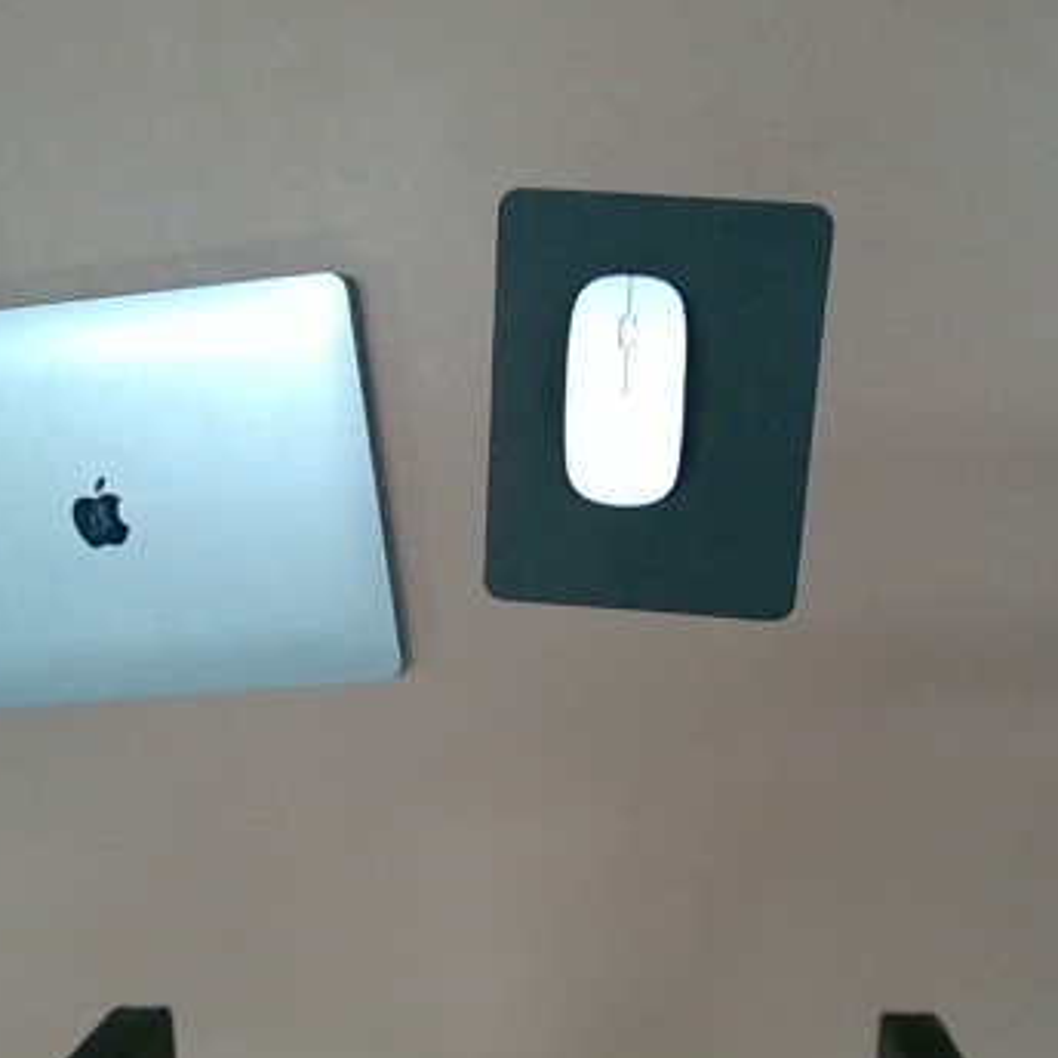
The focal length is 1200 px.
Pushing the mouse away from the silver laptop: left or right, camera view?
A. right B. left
A.
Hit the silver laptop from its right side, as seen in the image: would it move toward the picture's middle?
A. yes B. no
B.
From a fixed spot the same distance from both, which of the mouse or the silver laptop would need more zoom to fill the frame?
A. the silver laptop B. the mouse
B.
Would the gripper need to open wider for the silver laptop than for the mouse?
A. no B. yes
B.
